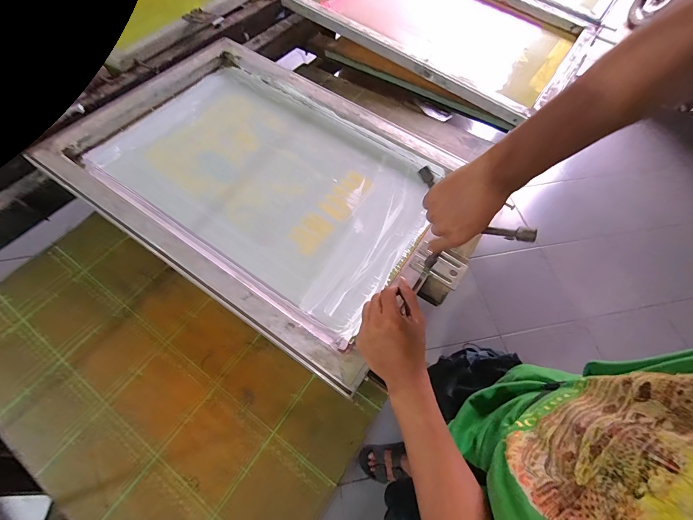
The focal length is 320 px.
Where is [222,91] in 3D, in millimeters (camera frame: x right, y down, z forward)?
(-288, -390, 733)

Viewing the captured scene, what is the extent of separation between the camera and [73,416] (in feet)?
1.407

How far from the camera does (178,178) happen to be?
23.16 inches

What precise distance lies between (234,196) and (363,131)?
30.4 centimetres

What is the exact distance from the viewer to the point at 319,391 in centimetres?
43.8

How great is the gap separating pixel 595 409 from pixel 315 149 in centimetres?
59.6

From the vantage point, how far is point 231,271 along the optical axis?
0.513m

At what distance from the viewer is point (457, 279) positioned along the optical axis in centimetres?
49.9

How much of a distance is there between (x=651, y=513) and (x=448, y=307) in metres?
1.430

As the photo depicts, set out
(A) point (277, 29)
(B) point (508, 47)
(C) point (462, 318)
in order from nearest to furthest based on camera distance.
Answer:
(A) point (277, 29) → (B) point (508, 47) → (C) point (462, 318)

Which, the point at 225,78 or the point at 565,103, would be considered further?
the point at 225,78

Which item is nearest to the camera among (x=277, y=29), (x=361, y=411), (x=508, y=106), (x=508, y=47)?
(x=361, y=411)

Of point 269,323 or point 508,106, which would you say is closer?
point 269,323

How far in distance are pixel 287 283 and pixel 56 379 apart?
353 mm

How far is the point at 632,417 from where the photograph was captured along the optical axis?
0.251 metres

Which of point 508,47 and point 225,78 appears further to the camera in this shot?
point 508,47

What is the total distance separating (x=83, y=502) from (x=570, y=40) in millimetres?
1456

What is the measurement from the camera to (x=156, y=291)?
51.3 centimetres

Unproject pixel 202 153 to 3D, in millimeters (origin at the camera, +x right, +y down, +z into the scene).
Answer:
(-282, -208, 619)

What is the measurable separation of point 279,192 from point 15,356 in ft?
1.548

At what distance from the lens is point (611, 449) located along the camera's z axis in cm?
23.6

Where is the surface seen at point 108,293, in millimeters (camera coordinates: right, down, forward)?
(-388, 54, 516)

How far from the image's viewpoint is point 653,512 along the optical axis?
0.620ft
